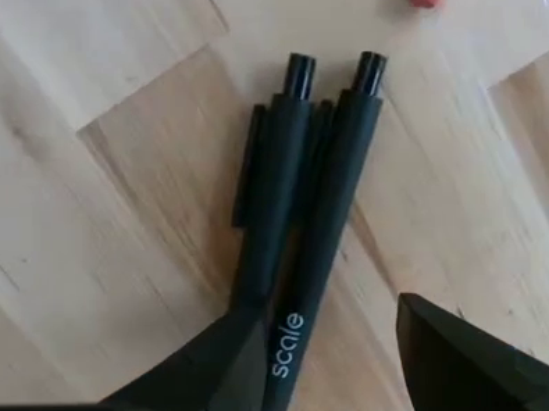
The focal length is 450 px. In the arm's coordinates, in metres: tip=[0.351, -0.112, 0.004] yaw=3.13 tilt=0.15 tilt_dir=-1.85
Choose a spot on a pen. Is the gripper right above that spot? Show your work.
Pen: pixel (314, 264)
Going straight down, the gripper lands at: (329, 292)
Error right in the image ≈ -0.005 m
Error up in the image ≈ 0.012 m
Image right, in the arm's axes = (cos(yaw), sin(yaw)) = (cos(3.13), sin(3.13)) = (-1.000, 0.012)
Image up, in the arm's axes = (-sin(yaw), cos(yaw)) = (-0.012, -1.000)
Move = error right * image right + error up * image up = -0.005 * (-1.000, 0.012) + 0.012 * (-0.012, -1.000) = (0.005, -0.012) m
Goal = tip + move = (0.351, -0.112) + (0.005, -0.012) = (0.356, -0.124) m
Length of the move = sqrt(0.005^2 + (-0.012)^2) = 0.013 m
Lined up (within 0.02 m)? 0.013 < 0.02, so yes
